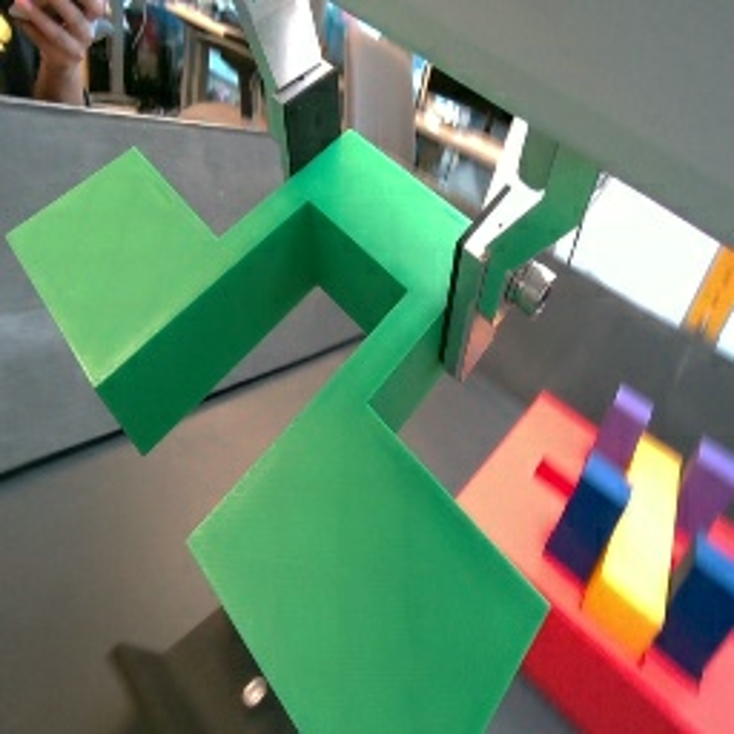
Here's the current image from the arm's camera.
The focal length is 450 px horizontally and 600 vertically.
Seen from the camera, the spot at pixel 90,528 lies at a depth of 0.290 metres.
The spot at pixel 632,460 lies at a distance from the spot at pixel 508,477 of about 0.122 metres.
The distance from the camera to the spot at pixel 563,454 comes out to 0.420 metres.
